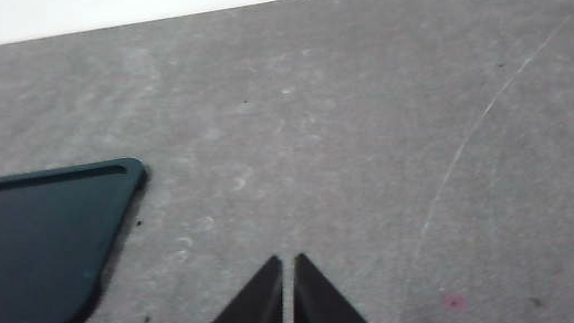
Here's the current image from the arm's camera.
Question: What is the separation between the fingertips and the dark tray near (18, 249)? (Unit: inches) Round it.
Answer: 11

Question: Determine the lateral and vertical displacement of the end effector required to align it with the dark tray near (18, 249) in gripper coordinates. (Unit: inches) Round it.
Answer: left 7, then down 4

